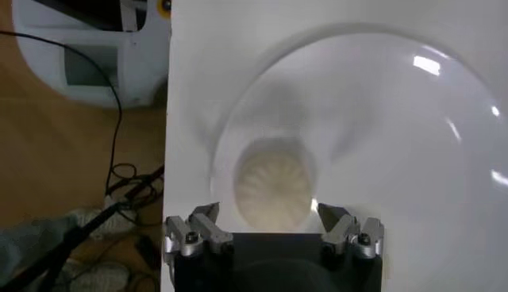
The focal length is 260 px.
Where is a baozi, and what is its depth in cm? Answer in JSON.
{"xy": [274, 182], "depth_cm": 23.9}
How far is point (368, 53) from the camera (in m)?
0.27
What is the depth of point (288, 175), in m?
0.25
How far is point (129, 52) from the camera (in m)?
0.80
